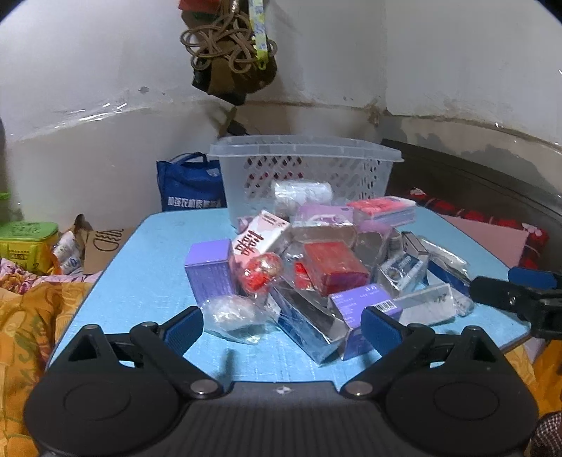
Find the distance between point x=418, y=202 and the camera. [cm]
The depth is 98.4cm.
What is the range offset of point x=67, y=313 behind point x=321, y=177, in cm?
Point x=67, y=313 sits 17.7cm further back.
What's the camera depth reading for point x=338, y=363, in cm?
About 18.2cm.
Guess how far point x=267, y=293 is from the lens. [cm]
I'd estimate 21.5cm.
